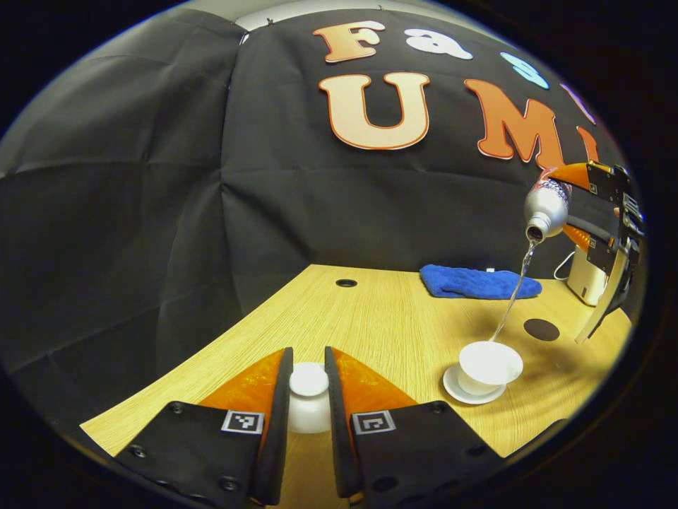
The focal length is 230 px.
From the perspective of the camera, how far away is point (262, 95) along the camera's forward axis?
50.4 centimetres

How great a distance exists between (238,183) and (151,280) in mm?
407

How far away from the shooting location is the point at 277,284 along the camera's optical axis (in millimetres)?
721

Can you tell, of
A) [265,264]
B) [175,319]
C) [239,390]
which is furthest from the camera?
[265,264]

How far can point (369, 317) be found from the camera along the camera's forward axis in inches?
15.81

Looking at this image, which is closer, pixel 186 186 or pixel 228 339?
pixel 228 339

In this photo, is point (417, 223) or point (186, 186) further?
point (417, 223)

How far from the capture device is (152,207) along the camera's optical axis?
0.336 meters

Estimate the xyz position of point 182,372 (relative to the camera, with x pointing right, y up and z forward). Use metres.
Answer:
(-0.173, -0.157, 0.179)

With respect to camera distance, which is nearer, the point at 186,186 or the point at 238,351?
the point at 238,351

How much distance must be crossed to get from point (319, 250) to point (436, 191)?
401mm

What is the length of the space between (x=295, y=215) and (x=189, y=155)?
360 mm

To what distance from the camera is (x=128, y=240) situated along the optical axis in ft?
0.925

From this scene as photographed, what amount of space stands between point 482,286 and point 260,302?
0.694 m

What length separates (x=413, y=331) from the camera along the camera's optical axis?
351mm

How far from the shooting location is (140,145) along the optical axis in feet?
0.866

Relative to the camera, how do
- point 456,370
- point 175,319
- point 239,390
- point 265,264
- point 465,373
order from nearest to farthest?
point 239,390 → point 465,373 → point 456,370 → point 175,319 → point 265,264

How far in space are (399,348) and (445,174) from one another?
1.691 feet

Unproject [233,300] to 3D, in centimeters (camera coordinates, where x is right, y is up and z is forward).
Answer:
(-34.8, -17.6, 67.7)

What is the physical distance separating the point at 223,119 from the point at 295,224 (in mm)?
462

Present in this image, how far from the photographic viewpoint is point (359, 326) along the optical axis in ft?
1.216

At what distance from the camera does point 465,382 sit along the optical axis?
0.171 metres

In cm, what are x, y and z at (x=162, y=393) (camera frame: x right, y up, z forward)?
(-17.5, -16.6, 13.5)
